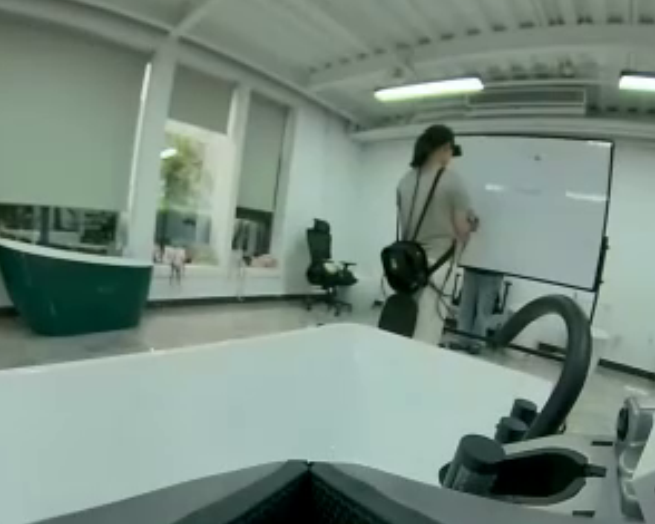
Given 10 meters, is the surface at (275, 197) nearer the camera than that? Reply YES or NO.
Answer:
YES.
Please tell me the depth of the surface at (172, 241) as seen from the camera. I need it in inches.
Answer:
Roughly 129.8 inches.
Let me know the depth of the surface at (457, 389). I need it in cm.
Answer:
About 99.1 centimeters.
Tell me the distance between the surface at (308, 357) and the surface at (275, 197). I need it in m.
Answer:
That's roughly 3.438 meters.
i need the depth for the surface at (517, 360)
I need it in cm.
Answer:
284.8 centimeters, roughly.
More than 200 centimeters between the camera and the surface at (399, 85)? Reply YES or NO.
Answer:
YES.
